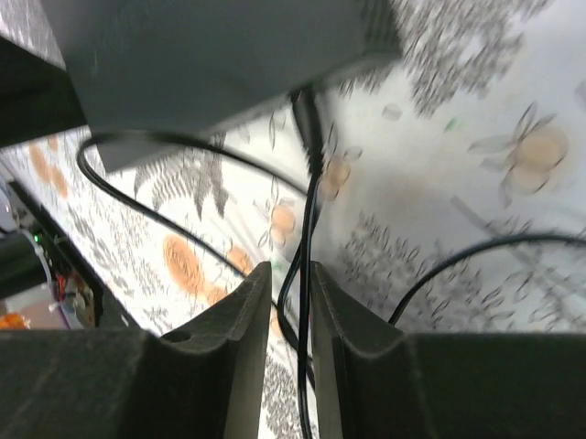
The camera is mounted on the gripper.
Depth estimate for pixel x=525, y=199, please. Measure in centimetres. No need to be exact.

9

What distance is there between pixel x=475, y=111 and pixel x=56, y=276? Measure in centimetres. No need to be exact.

43

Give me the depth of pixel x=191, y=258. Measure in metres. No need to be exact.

0.21

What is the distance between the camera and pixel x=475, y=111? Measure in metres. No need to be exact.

0.10

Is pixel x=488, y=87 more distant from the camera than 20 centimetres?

No

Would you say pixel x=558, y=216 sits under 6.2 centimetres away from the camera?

No

